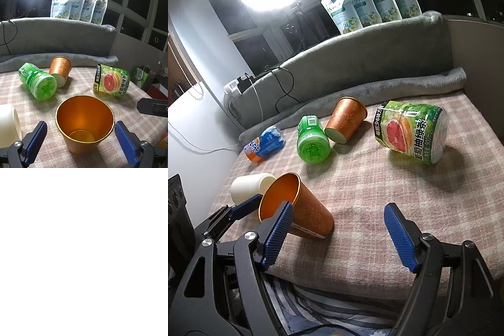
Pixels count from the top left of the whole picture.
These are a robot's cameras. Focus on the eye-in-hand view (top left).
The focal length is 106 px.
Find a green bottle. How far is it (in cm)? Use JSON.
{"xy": [37, 81], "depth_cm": 20.9}
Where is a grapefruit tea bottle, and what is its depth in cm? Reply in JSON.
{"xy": [111, 83], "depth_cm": 26.5}
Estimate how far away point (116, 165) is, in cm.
14.7
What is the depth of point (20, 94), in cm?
24.7
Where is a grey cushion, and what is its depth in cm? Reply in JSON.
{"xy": [31, 38], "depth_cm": 33.0}
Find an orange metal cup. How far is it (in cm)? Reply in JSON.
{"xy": [85, 126], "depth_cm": 18.3}
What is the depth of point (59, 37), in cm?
37.5
